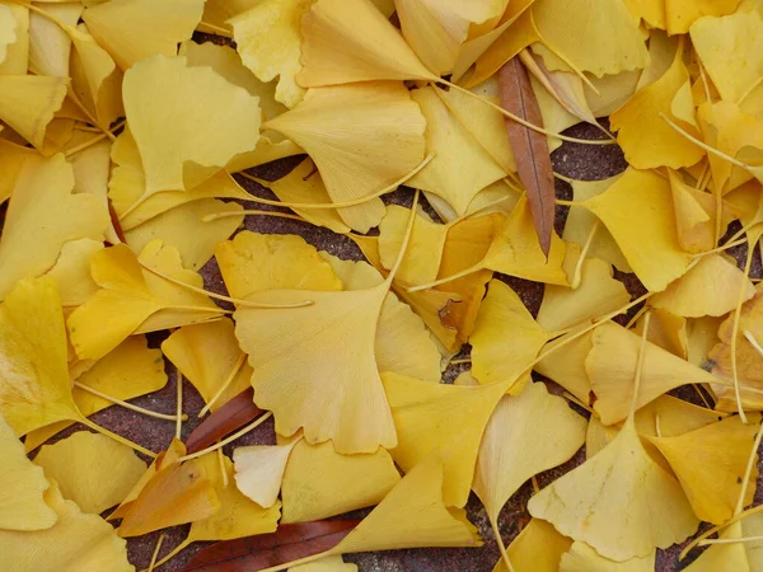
Query: Estimate the yellow ginkgo leaf at pixel (317, 374)'s real width, not how big it looks in the image. Measure in inches.
Result: 2.7 inches
Query: What gripper opening do I need for the golden leaf at pixel (614, 497) (inches)?
Result: 2.3 inches
Query: Does the leaf lying flat at pixel (529, 146) measure less than 1 inch from side to side? (Y/N)
Result: Y
Query: Give an estimate of the overall length of the leaf lying flat at pixel (529, 146). Measure in inches.
Result: 2.9 inches
